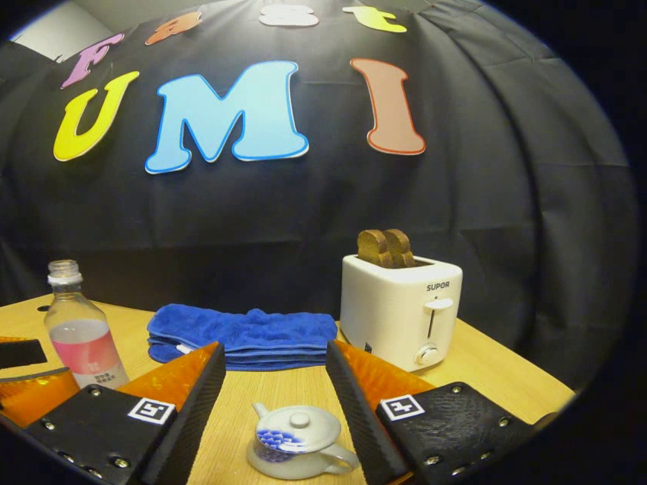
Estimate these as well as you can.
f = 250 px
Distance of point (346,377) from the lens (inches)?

Roughly 4.1 in.

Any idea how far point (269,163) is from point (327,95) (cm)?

Roughly 23.7 cm.

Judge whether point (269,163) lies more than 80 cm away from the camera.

No.

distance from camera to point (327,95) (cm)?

Roughly 46.0 cm.

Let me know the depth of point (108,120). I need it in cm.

Roughly 36.1 cm.

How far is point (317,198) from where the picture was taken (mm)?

Roughly 469 mm.

